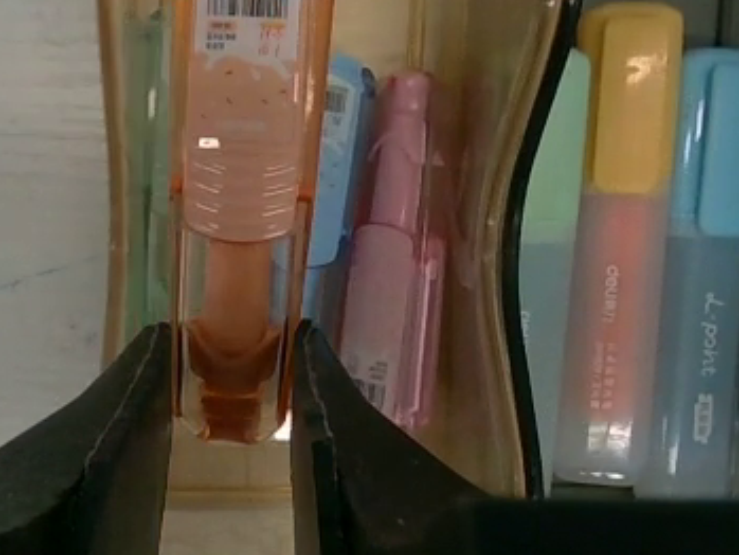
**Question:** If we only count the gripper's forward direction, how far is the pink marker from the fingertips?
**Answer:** 3.2 cm.

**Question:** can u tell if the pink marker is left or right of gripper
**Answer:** Right.

